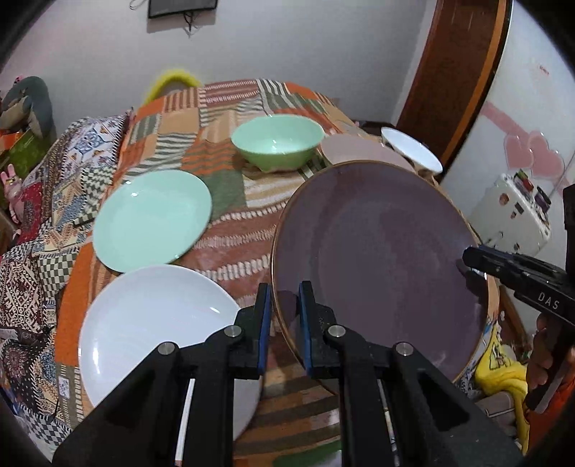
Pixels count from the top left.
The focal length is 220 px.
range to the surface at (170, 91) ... 102.3cm
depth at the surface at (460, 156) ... 102.6cm
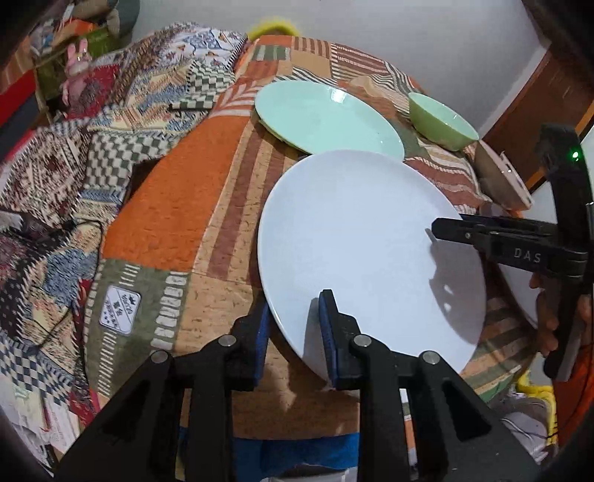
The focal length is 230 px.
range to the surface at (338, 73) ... 50.6cm
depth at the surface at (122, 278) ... 11.0cm
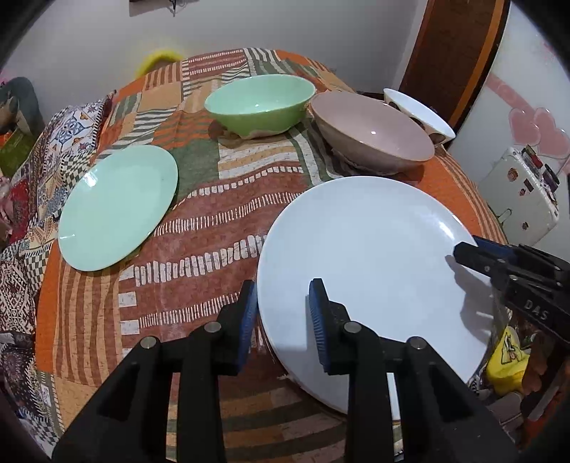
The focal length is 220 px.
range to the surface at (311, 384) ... 9.2cm
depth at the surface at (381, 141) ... 25.9cm
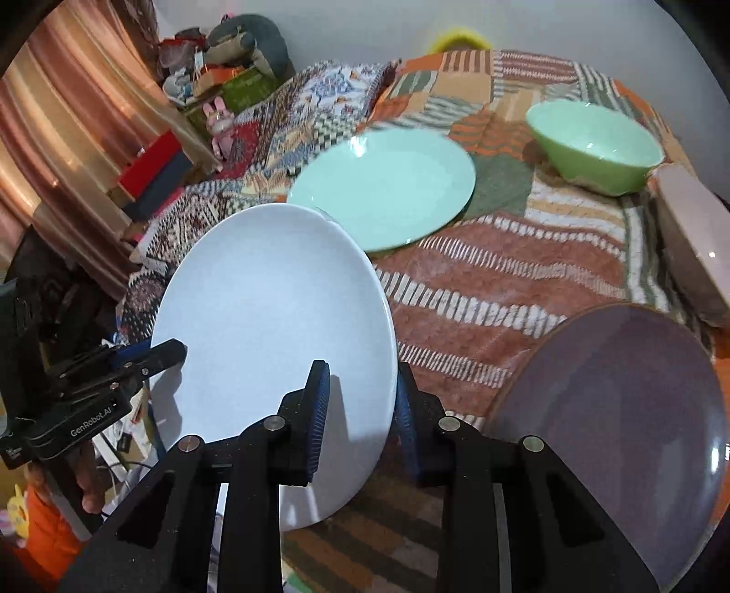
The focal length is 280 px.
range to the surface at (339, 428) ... 11.5cm
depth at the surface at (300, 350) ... 14.8cm
